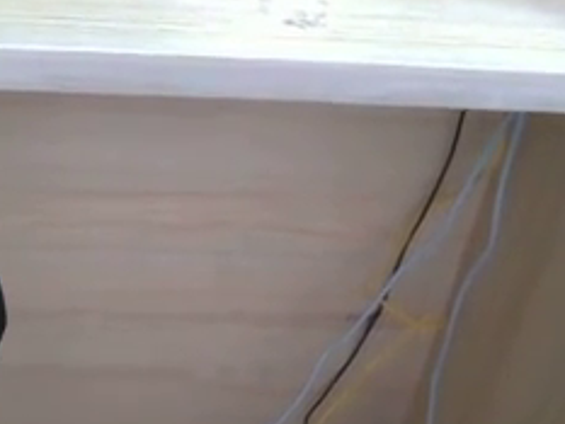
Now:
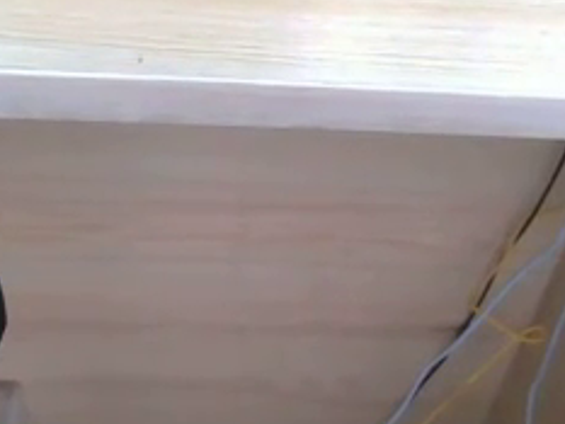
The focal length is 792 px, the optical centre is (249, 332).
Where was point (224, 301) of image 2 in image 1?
[129, 288]
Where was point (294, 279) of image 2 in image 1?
[197, 266]
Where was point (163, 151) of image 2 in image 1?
[50, 137]
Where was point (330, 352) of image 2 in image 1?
[242, 340]
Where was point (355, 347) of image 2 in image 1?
[266, 335]
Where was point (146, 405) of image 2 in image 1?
[64, 393]
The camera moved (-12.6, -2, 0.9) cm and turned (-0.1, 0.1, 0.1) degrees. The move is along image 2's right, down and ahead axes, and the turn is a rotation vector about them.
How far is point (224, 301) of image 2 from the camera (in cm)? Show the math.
Match in image 1: (129, 288)
Lens distortion: small
With the camera's turn undone = (129, 288) rotated by (0.1, -0.1, -0.1) degrees = (127, 287)
Shift in x = 127 - 224 = -97 px
Pixels from centre = 127 - 249 = -122 px
Depth = (focal length * move right - pixels from centre * move ahead) / shift = (792 * (-12.6) - (-122) * 0.9) / (-97) = (-9979.2 - (-109.8)) / (-97) = -9869.4 / (-97) = 101.7 cm
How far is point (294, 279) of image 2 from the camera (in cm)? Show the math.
Match in image 1: (197, 266)
Lens distortion: small
With the camera's turn undone = (197, 266) rotated by (0.1, -0.1, -0.1) degrees = (195, 265)
Shift in x = 195 - 294 = -99 px
Pixels from centre = 195 - 249 = -54 px
Depth = (focal length * move right - pixels from centre * move ahead) / shift = (792 * (-12.6) - (-54) * 0.9) / (-99) = (-9979.2 - (-48.6)) / (-99) = -9930.6 / (-99) = 100.3 cm
